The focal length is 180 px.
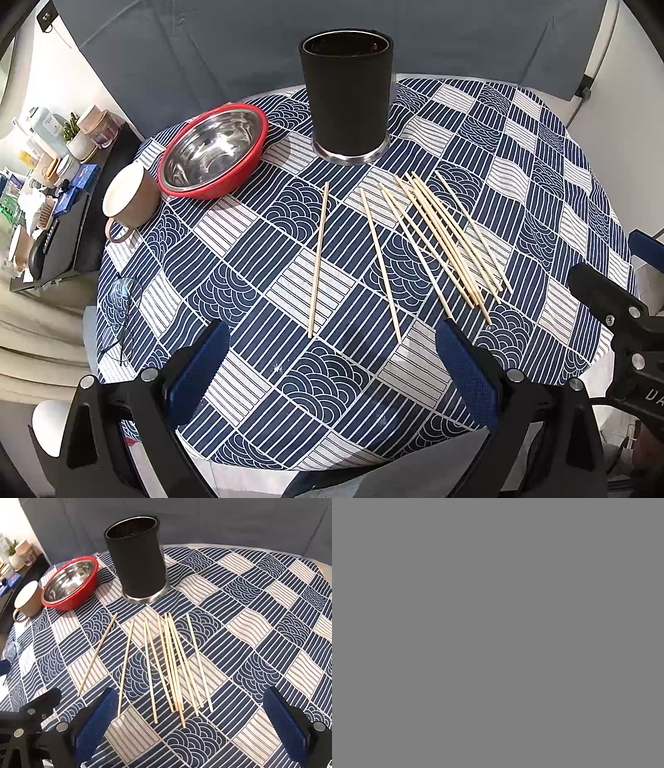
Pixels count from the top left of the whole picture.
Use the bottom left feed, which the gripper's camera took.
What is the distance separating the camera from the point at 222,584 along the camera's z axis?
397 mm

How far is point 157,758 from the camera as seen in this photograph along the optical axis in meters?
0.227

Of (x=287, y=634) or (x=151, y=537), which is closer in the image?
(x=151, y=537)

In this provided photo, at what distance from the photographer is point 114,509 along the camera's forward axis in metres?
0.404

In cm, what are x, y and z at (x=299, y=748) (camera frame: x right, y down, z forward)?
(6.0, 5.4, 5.2)

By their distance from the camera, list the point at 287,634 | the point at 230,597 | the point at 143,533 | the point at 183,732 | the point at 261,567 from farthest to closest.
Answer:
1. the point at 261,567
2. the point at 230,597
3. the point at 287,634
4. the point at 143,533
5. the point at 183,732

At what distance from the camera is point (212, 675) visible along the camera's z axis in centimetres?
28.7

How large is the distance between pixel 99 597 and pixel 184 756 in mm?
385

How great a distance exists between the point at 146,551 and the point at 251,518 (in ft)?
1.036

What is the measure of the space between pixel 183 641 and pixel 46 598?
375 mm

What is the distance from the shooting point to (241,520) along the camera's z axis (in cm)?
38.6

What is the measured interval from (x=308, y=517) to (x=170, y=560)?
1.407 ft

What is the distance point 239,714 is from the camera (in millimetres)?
244

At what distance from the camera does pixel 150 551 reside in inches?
11.84

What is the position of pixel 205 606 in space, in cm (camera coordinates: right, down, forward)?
(8.2, -5.6, 36.2)

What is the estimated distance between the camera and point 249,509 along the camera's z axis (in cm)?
35.1

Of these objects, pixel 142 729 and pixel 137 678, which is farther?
pixel 137 678
